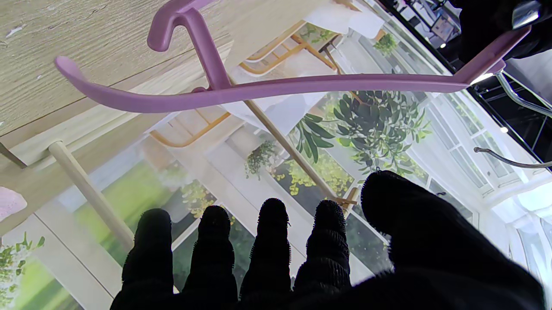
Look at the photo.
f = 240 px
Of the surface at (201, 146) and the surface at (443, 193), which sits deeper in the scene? The surface at (443, 193)
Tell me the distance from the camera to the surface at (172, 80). Approximately 0.373 m
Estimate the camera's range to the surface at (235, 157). Approximately 0.557 m
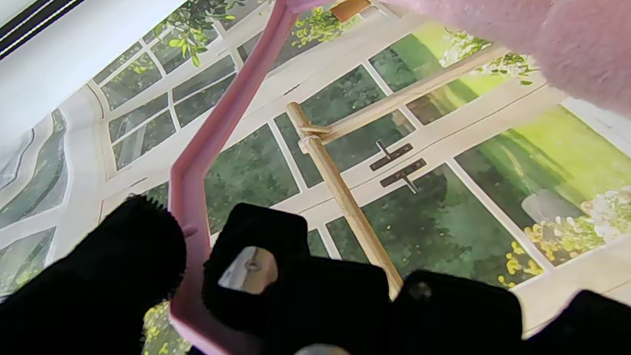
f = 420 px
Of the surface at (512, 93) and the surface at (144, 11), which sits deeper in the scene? The surface at (144, 11)
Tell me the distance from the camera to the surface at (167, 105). Approximately 0.916 m
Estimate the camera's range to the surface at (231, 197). Approximately 0.710 m
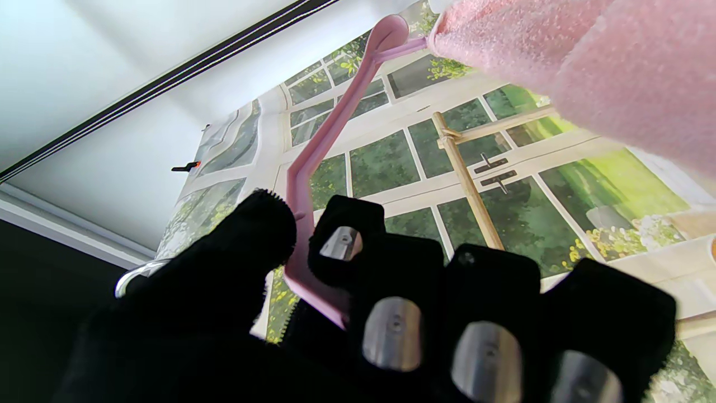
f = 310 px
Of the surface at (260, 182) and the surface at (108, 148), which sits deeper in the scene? The surface at (108, 148)
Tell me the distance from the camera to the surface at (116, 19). Approximately 0.820 m
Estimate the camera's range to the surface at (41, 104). Approximately 0.881 m
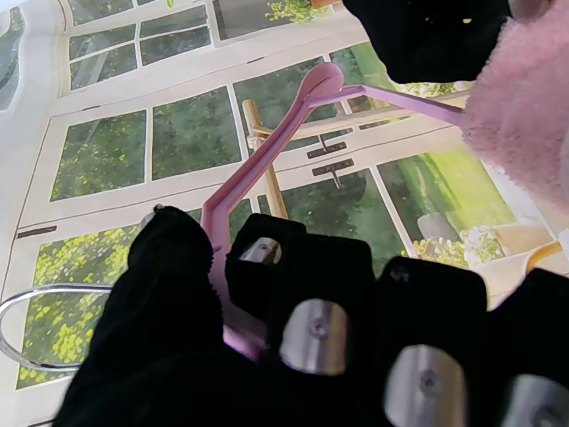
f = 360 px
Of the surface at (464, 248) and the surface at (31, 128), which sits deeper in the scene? The surface at (31, 128)
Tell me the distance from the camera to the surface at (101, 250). Approximately 0.577 m
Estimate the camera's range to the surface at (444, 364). Approximately 0.061 m
